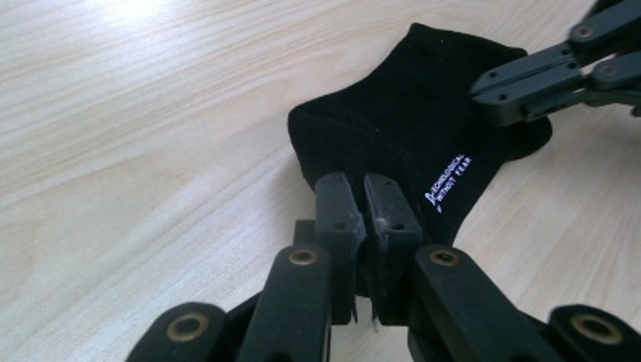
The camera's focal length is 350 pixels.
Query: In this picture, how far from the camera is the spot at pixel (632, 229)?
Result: 189 mm
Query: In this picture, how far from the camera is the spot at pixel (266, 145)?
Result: 163 mm
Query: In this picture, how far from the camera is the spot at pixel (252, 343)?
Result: 52 mm
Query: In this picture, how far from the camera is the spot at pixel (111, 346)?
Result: 116 mm
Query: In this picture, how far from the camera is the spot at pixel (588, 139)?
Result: 216 mm
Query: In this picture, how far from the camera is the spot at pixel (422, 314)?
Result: 73 mm
